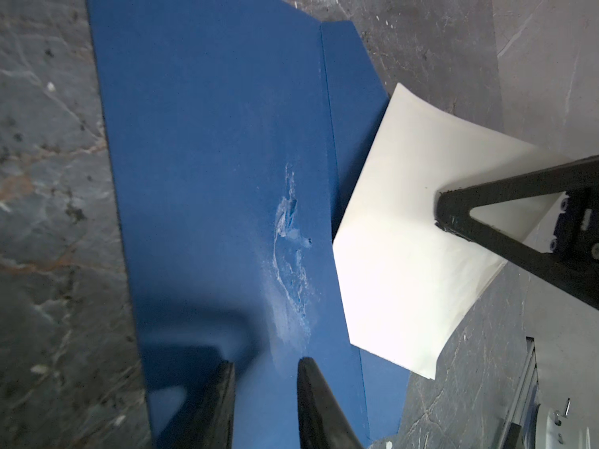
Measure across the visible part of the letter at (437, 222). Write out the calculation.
Actual span ~ 12.9 cm
Edge pixels: (378, 355), (480, 126)
Apparent span = sqrt((480 - 378)**2 + (355 - 126)**2) = 251 px
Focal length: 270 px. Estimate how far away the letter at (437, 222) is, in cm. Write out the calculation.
Distance = focal length * actual span / apparent span = 270 * 12.9 / 251 = 13.9 cm
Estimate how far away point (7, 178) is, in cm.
6.4
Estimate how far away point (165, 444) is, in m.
0.083
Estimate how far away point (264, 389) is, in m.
0.105
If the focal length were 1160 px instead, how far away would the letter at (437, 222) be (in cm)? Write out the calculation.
Distance = focal length * actual span / apparent span = 1160 * 12.9 / 251 = 59.6 cm
